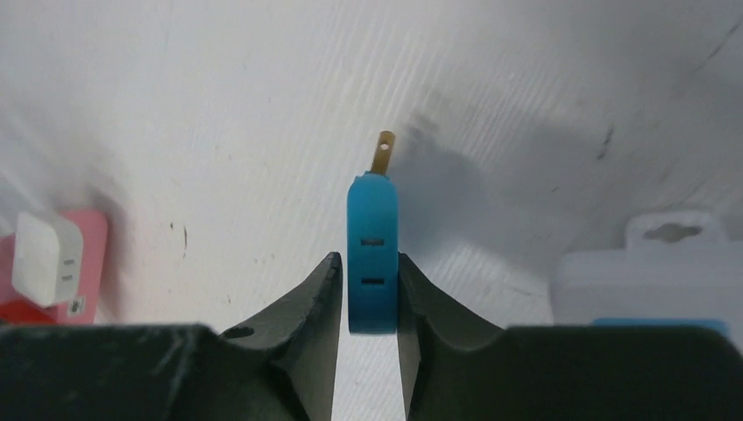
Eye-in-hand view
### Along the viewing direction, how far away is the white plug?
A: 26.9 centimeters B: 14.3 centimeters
A

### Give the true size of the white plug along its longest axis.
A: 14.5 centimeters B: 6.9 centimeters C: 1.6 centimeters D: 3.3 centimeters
B

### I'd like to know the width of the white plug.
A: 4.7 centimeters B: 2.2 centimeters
A

